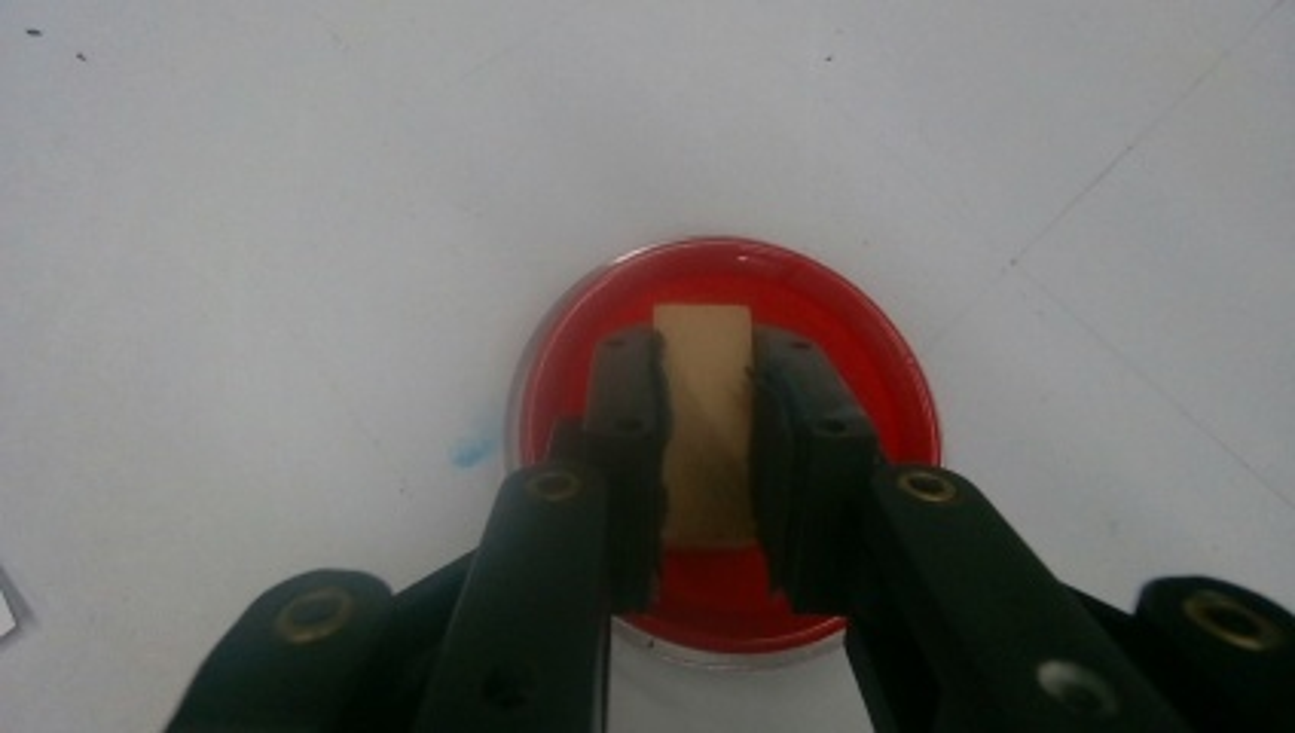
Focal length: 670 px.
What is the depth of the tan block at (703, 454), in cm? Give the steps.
Actual size: about 3.7 cm
Edge pixels: (702, 306), (705, 550)
Apparent size = sqrt((705 - 702)^2 + (550 - 306)^2) = 244 px
Depth = focal length * actual size / apparent size = 670 * 3.7 / 244 = 10.2 cm
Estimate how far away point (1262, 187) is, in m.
0.170
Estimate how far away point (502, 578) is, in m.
0.060
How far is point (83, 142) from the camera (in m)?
0.143
